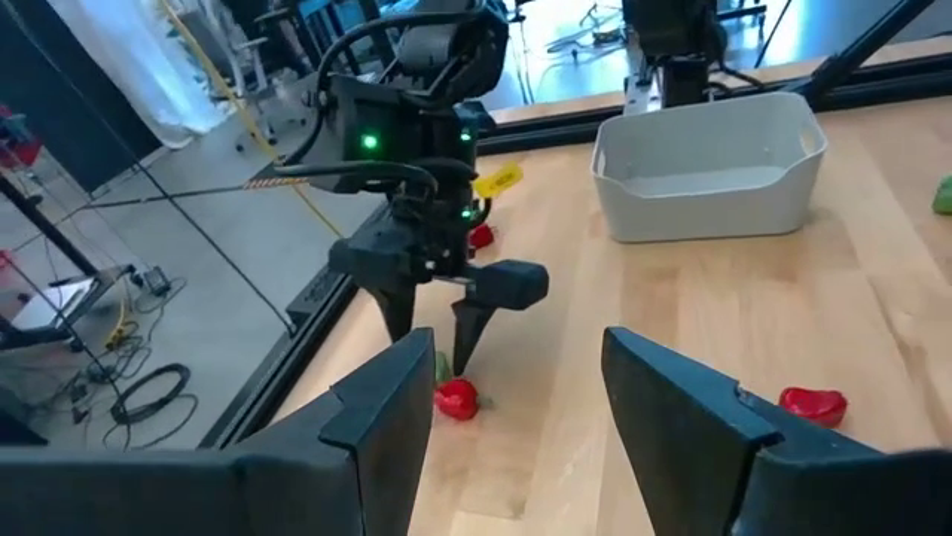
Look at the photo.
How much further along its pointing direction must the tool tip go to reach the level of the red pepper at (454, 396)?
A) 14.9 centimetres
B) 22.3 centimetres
B) 22.3 centimetres

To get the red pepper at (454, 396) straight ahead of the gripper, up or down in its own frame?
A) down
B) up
A) down

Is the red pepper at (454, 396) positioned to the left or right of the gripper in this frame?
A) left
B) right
A) left

